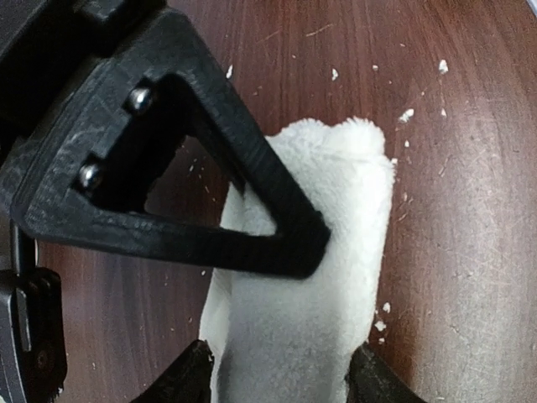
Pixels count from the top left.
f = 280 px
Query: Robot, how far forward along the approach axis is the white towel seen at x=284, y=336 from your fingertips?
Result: Looking down the gripper's axis, the fingertips are behind the white towel seen at x=284, y=336 by 0.4 in.
